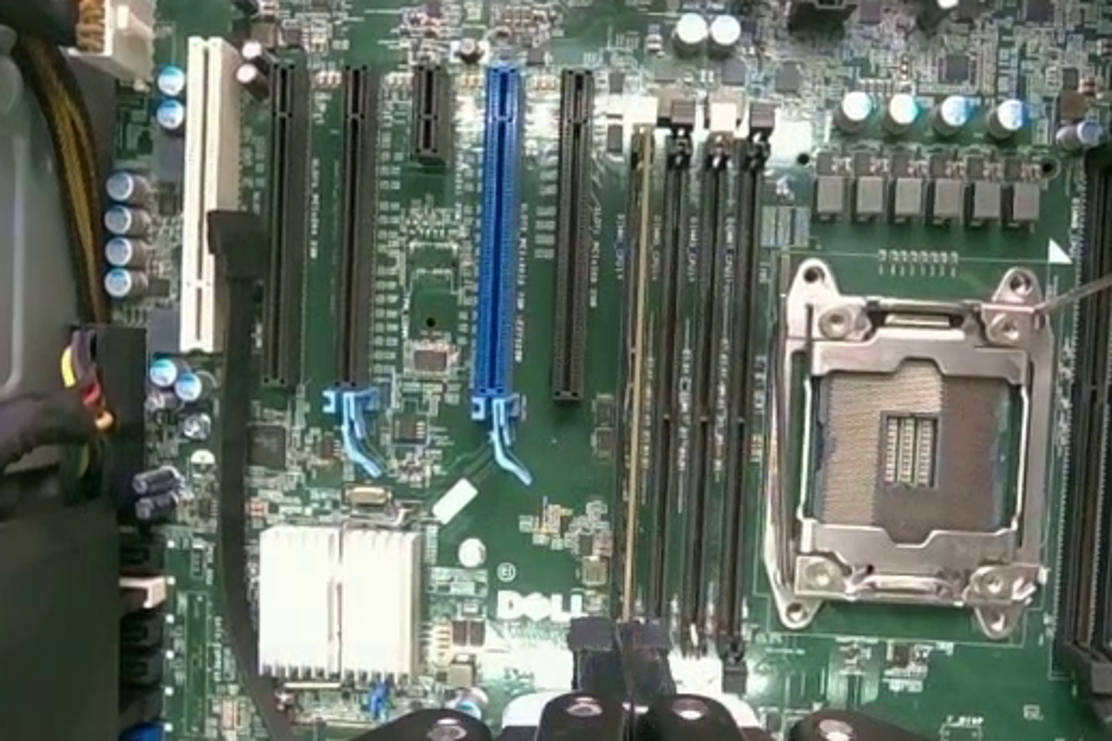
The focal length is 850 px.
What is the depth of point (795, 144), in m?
0.23
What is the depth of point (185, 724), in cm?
24.7
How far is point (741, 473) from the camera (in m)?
0.23
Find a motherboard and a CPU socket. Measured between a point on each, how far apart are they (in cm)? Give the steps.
Motherboard: pixel (672, 239), depth ≈ 23.2 cm
CPU socket: pixel (911, 404), depth ≈ 23.0 cm
Difference across the image ≈ 7.9 cm
Depth difference = 23.2 - 23.0 = 0.2 cm
Total distance = √(difference across the image² + depth difference²) = √(7.9² + 0.2²) = 7.9 cm
